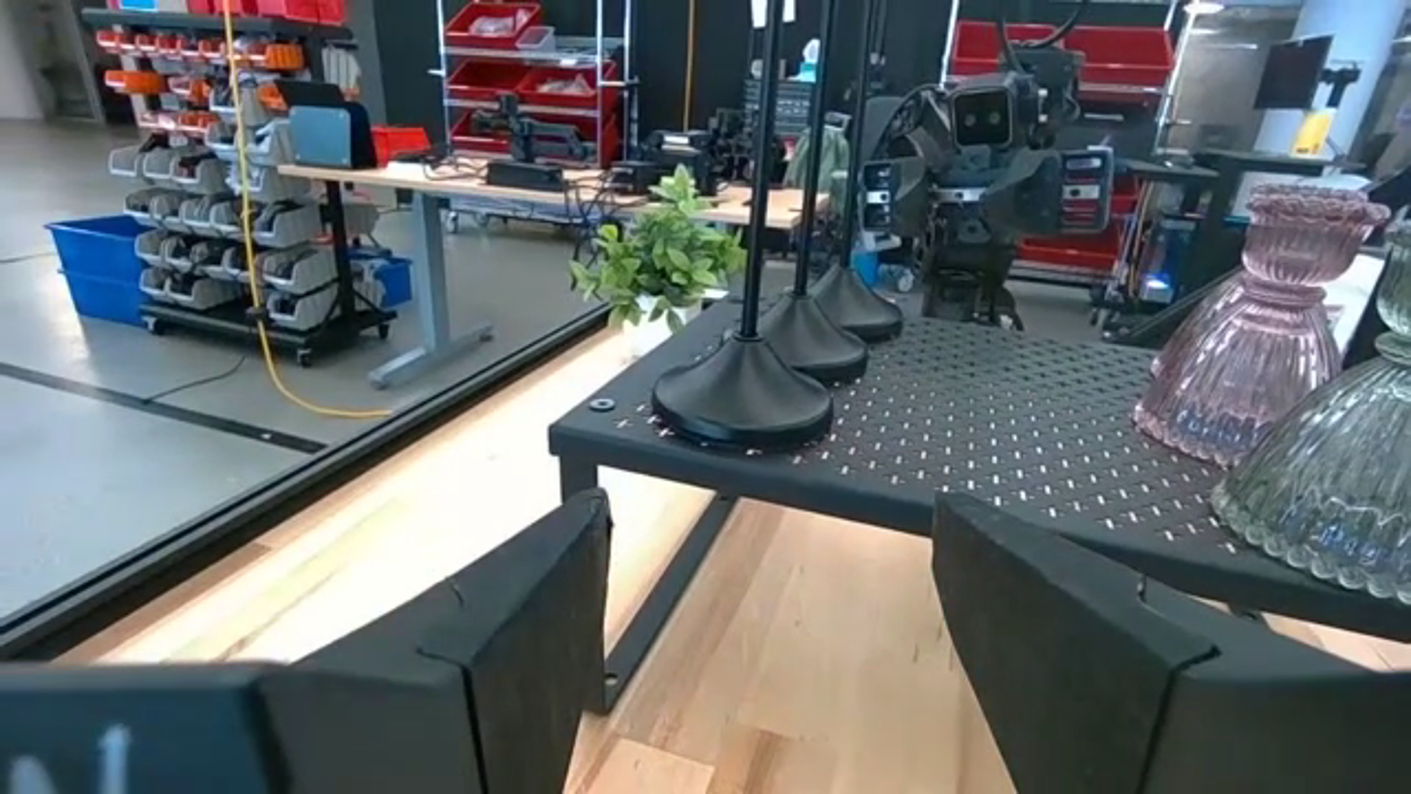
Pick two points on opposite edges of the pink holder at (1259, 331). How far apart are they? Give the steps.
Actual size ≈ 10.5 cm
Opposite edges: (1193, 454), (1350, 188)
Size in the image = √((1350 - 1193)² + (454 - 188)²) = 309 px
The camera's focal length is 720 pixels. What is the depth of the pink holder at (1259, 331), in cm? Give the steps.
Distance from the camera = focal length × actual size / size in the image = 720 × 10.5 / 309 = 24.5 cm
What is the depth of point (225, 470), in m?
2.062
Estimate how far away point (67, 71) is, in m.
4.828
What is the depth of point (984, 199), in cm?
46.2
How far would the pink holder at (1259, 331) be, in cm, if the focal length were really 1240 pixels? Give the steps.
Distance from the camera = focal length × actual size / size in the image = 1240 × 10.5 / 309 = 42.1 cm
